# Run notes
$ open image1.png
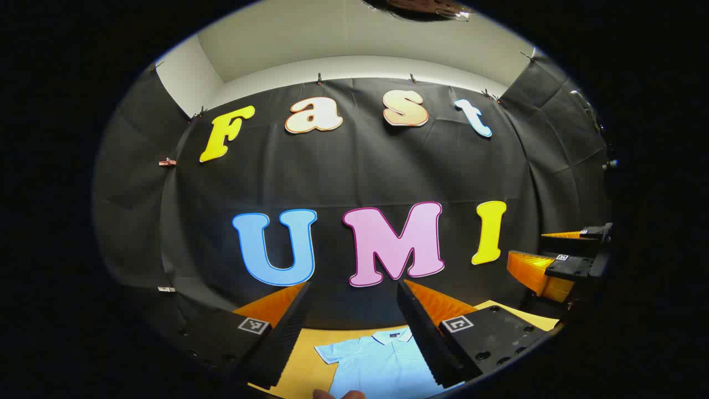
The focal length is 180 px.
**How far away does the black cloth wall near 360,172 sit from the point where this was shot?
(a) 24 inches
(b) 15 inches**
a

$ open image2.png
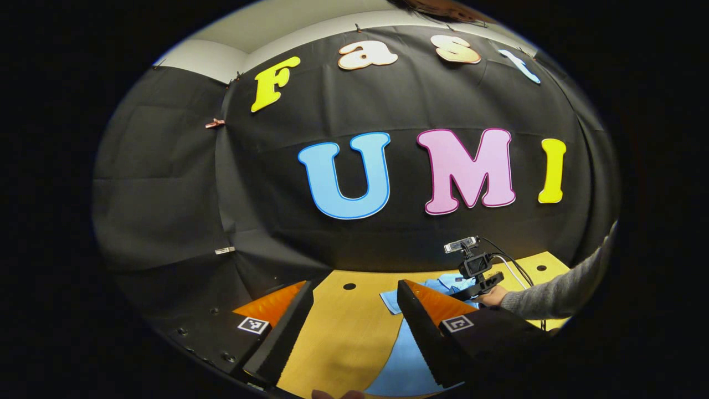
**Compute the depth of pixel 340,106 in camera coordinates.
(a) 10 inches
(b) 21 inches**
b

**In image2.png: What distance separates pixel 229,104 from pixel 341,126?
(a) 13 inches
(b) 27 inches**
b

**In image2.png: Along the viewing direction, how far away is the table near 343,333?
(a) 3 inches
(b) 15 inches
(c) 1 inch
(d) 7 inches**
b

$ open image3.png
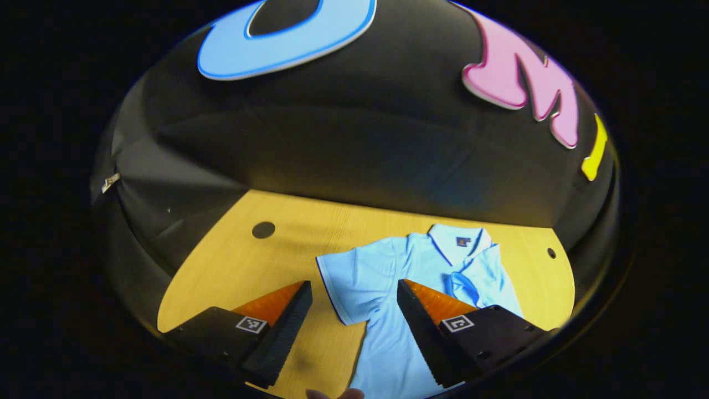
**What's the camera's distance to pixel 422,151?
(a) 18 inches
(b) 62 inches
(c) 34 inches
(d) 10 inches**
d

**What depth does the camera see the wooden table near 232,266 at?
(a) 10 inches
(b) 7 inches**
a

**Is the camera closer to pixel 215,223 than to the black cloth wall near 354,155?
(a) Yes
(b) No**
b

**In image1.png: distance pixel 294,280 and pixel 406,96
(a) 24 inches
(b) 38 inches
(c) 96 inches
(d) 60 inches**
b

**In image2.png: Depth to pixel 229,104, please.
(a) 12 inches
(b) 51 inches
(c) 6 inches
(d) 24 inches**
d

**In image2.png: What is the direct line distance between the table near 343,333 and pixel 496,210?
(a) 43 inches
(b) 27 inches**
b

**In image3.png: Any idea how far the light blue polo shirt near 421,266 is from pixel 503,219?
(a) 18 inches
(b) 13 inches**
b

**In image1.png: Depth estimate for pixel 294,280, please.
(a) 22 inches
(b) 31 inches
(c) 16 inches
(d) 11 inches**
a

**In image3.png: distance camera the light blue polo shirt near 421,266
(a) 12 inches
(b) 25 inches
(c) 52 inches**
a

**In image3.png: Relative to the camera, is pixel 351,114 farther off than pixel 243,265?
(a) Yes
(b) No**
b

